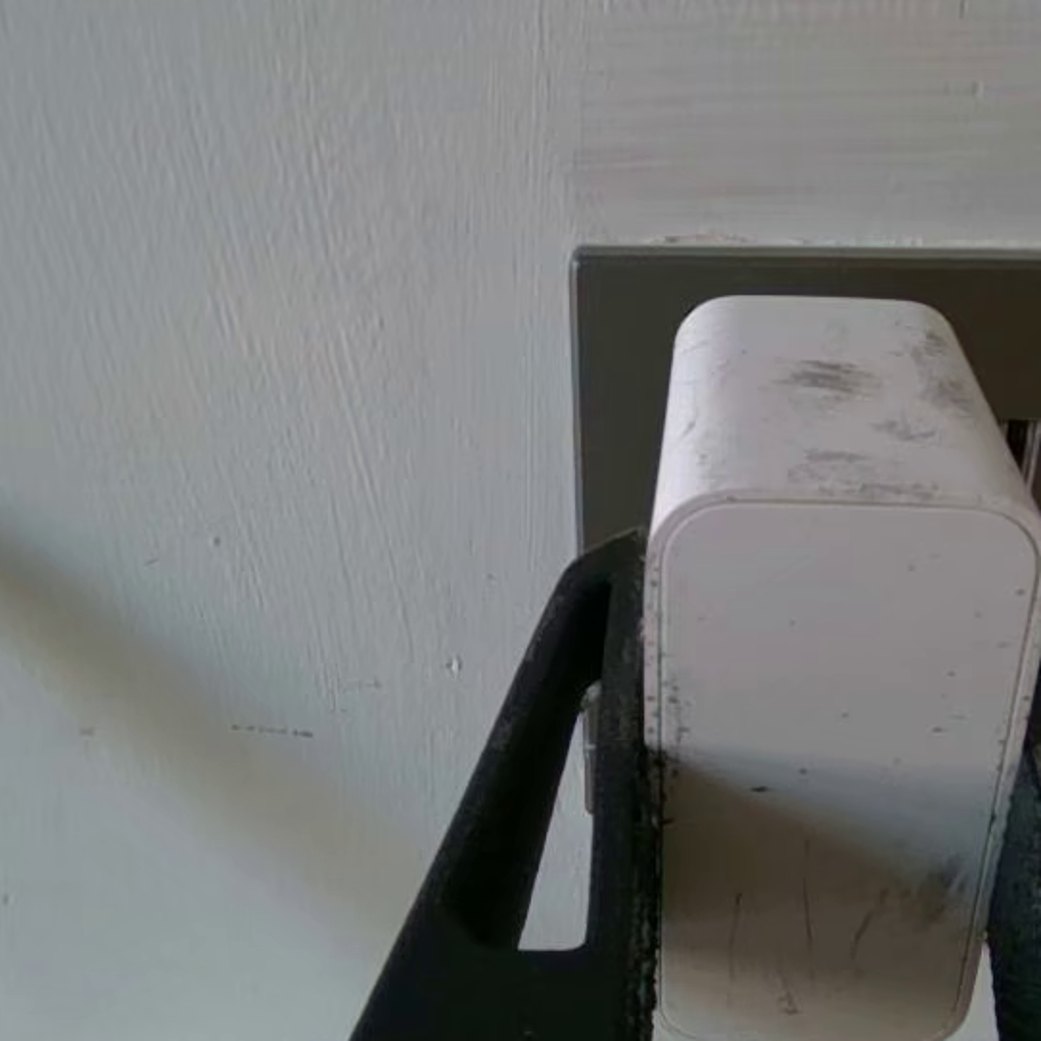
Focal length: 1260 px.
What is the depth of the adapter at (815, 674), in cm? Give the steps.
Actual span ≈ 3.0 cm
Opposite edges: (647, 667), (1034, 684)
Span in the image = √((1034 - 647)² + (684 - 667)²) = 387 px
Distance from the camera = focal length × actual span / span in the image = 1260 × 3.0 / 387 = 9.8 cm
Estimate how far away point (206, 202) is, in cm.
16.6
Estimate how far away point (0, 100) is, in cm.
16.1
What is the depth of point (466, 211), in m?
0.167
